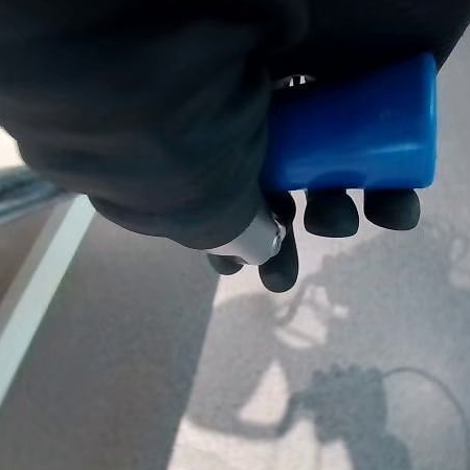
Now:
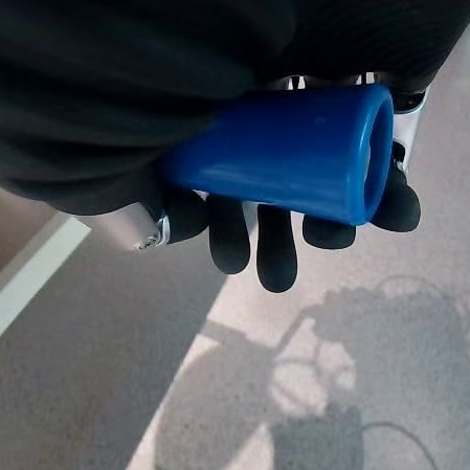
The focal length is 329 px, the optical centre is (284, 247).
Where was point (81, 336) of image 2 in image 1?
[94, 352]
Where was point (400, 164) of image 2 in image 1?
moved
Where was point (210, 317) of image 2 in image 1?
[216, 305]
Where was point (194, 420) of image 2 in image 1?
[225, 402]
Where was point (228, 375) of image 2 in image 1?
[247, 354]
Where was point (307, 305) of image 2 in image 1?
[307, 274]
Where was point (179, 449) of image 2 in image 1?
[218, 431]
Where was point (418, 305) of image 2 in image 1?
[408, 251]
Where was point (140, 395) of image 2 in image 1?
[168, 392]
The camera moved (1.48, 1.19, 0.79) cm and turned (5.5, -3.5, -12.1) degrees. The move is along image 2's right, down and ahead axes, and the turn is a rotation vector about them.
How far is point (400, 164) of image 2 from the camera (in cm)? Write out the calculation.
Match in image 1: it moved, so can't triangulate
Depth by eye ~ 12.7 cm
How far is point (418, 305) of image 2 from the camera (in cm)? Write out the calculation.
Match in image 1: (408, 251)
Lens distortion: small
Without the rotation = (408, 251) rotated by (-5.5, 3.5, 12.1) degrees = (426, 312)
Parallax in x = 426 - 418 = 8 px, too small to triangulate
Depth by eye ~ 44.4 cm
